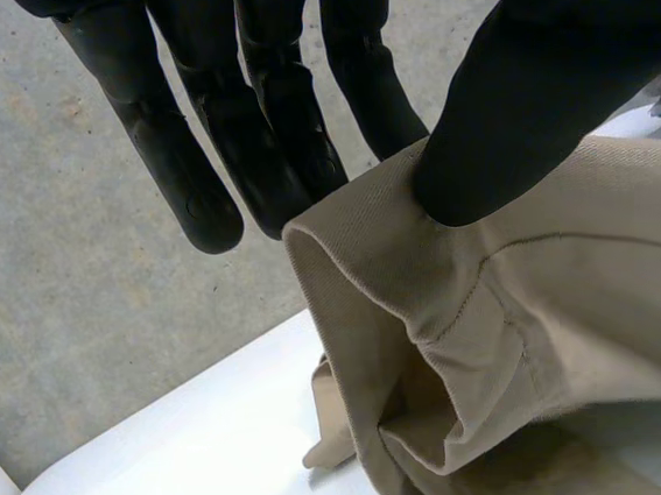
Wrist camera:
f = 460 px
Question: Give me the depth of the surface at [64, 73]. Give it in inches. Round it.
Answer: The camera is 24 inches from the surface at [64, 73].

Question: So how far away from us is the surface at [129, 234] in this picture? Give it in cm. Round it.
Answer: Its depth is about 65 centimetres.

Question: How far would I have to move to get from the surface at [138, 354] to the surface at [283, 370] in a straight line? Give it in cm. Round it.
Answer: Just about 25 centimetres.

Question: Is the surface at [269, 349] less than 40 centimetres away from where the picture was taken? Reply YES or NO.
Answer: NO

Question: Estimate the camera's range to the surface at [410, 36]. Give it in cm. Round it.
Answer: About 75 centimetres.

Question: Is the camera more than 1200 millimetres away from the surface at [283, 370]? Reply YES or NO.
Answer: NO

